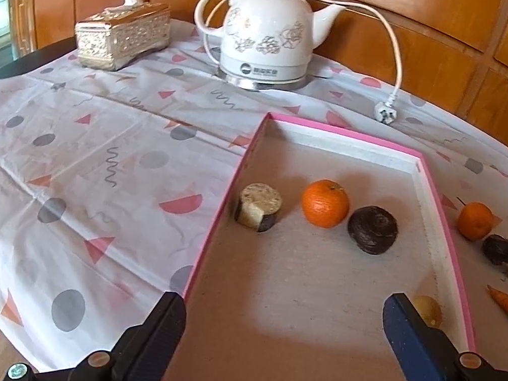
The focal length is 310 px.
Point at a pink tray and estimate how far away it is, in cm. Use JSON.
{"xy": [284, 346], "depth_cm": 18.2}
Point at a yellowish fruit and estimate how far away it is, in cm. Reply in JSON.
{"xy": [430, 310], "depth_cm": 19.1}
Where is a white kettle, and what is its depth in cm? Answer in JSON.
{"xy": [270, 30], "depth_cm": 38.9}
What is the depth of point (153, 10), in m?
0.46
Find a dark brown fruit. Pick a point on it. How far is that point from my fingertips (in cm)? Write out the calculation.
Where the fingertips would meet: at (282, 292), depth ≈ 13.1 cm
Dark brown fruit: at (371, 226), depth ≈ 23.9 cm
Forward = object depth − fingertip depth = 23.9 − 13.1 = 10.8 cm
Right of the fingertips ≈ 7.1 cm
Down from the fingertips ≈ -2.4 cm
Total distance = √(forward² + right² + down²) = √(10.8² + 7.1² + (-2.4)²) = 13.1 cm
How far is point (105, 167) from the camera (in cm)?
27.3
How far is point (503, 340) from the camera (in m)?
0.21
